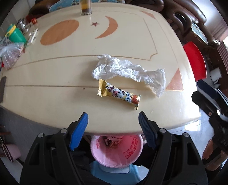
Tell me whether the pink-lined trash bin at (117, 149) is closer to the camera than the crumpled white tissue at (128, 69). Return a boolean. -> False
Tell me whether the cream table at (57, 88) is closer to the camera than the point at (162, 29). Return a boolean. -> True
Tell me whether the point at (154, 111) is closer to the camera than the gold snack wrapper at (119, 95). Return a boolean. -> False
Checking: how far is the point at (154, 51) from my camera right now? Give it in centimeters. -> It's about 27.9 cm away.
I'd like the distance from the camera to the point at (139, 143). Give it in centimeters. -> 38.5 cm or so.
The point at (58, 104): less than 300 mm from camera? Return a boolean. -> True
